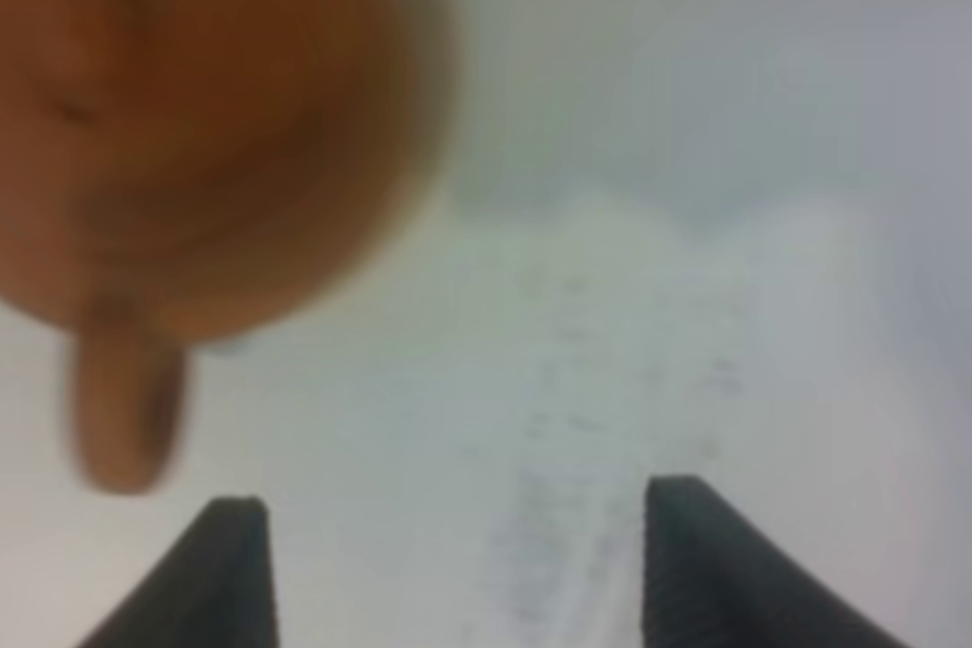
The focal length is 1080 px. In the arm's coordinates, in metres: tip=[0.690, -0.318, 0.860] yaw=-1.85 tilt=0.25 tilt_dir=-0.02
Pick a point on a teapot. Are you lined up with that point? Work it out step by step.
Teapot: at (149, 79)
Where the gripper would land: (435, 302)
Gap right in the picture ≈ -0.054 m
Gap up in the picture ≈ 0.049 m
Picture right, in the arm's axes = (cos(yaw), sin(yaw)) = (cos(-1.85), sin(-1.85)) = (-0.276, -0.961)
Picture up, in the arm's axes = (-sin(yaw), cos(yaw)) = (0.961, -0.276)
Move = gap right × picture right + gap up × picture up = -0.054 × (-0.276, -0.961) + 0.049 × (0.961, -0.276) = (0.062, 0.038) m
New position = tip + move = (0.690, -0.318) + (0.062, 0.038) = (0.752, -0.280) m
Distance to move = √(0.062² + 0.038²) = 0.073 m
Lined up (within 0.02 m)? 0.073 ≥ 0.02, so no
